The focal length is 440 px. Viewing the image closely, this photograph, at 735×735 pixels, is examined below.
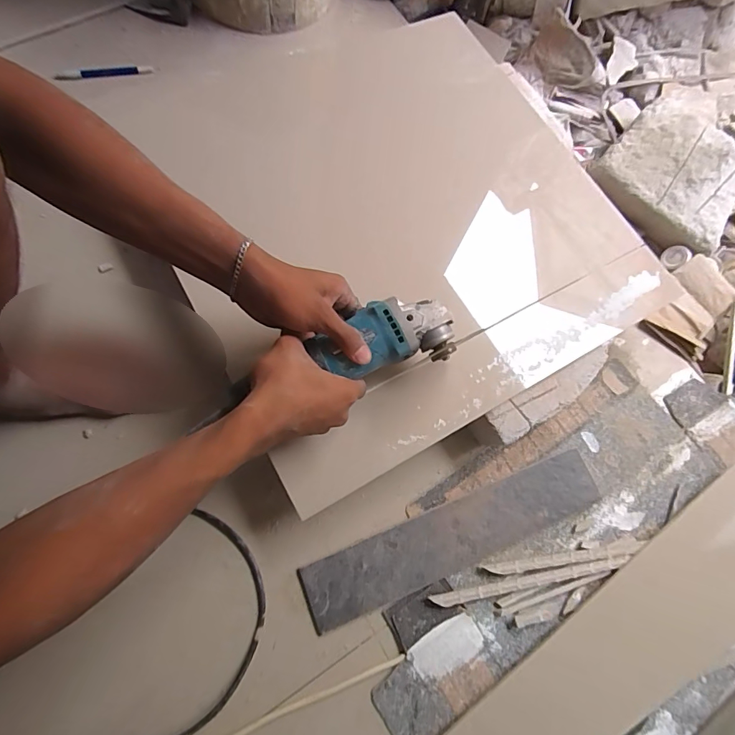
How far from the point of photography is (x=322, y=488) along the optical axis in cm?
48.4

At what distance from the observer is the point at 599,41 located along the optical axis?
90.8 centimetres

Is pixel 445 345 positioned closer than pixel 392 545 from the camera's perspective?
Yes

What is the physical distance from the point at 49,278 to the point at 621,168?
0.933 meters

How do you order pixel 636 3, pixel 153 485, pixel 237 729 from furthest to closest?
pixel 636 3 > pixel 237 729 > pixel 153 485

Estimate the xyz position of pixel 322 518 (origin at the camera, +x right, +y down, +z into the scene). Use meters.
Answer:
(-0.055, 0.187, 0.544)

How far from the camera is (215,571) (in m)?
0.516

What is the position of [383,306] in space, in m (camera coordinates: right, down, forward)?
(0.017, -0.064, 0.459)

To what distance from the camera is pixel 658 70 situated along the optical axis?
0.887 meters

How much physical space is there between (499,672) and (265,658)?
0.269 m

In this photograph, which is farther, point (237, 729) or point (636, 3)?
point (636, 3)

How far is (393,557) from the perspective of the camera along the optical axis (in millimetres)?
530

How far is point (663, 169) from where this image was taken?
77.5cm

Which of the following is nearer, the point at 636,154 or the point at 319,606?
the point at 319,606

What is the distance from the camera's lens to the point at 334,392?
0.421 metres

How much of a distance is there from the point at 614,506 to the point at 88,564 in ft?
1.948

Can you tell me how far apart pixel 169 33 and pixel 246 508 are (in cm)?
80.7

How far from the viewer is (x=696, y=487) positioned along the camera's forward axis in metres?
0.601

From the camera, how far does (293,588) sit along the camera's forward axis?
1.698ft

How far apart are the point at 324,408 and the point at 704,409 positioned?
22.63 inches

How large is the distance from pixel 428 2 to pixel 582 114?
1.235ft

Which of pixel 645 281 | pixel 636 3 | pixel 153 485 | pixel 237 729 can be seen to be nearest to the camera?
pixel 153 485

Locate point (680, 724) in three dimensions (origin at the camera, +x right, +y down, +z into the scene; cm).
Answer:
(35.9, 40.9, 50.3)
